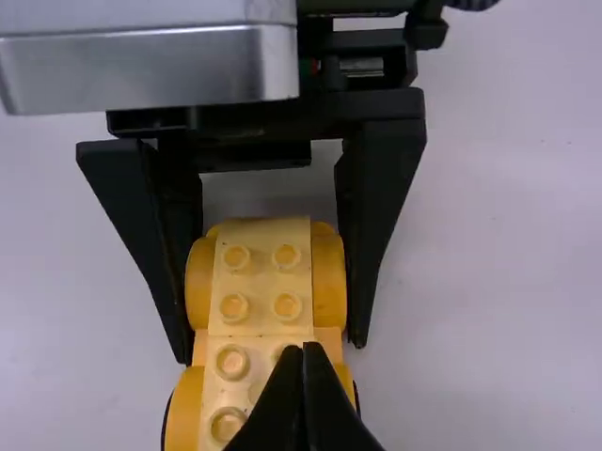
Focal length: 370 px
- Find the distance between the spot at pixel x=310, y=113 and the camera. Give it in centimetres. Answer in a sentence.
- The spot at pixel x=310, y=113 appears at a camera distance of 10.2 centimetres.
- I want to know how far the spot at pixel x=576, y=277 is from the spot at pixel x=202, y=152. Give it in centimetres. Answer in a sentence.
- The segment joining the spot at pixel x=576, y=277 and the spot at pixel x=202, y=152 has a length of 16.1 centimetres.
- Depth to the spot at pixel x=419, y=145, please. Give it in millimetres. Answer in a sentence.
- From the lens, the spot at pixel x=419, y=145 is about 104 millimetres away.
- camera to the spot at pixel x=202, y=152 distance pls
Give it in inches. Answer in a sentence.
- Looking through the camera, the spot at pixel x=202, y=152 is about 5.7 inches away.
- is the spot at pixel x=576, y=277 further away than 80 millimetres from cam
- yep
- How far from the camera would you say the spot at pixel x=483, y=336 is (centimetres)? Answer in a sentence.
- The camera is separated from the spot at pixel x=483, y=336 by 14.2 centimetres.
